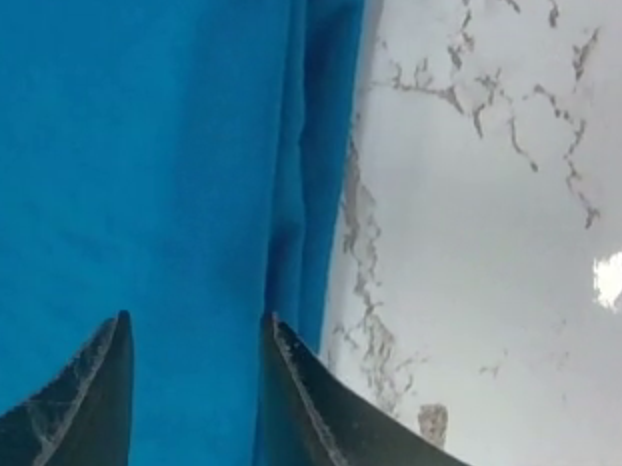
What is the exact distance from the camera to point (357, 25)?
0.17 metres

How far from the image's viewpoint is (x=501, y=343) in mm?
187

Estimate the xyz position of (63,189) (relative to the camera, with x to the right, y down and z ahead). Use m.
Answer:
(-0.059, -0.010, 0.180)

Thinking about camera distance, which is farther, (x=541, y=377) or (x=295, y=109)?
(x=541, y=377)

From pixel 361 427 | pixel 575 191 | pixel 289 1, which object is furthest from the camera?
pixel 575 191

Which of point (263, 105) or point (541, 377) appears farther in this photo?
point (541, 377)

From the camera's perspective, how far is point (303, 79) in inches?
6.49

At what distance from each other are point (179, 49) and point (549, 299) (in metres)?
0.10

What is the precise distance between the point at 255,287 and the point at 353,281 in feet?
0.10

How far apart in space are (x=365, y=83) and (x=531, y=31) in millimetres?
36

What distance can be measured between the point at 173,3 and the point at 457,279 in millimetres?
89

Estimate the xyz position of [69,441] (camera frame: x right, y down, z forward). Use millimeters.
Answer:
(-27, 24, 86)

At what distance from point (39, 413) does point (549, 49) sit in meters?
0.13

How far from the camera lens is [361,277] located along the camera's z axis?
0.19 m

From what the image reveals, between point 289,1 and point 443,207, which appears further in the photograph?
point 443,207

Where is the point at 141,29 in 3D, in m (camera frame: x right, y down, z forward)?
(-0.036, -0.043, 0.163)

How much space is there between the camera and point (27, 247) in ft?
0.61

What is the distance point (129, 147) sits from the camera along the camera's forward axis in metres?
0.17

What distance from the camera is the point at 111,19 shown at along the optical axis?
16.5 cm

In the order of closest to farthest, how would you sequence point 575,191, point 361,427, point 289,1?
1. point 361,427
2. point 289,1
3. point 575,191

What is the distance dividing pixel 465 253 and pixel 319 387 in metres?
0.08

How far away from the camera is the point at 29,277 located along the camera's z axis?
0.620 feet

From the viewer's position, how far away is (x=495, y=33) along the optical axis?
6.80 inches
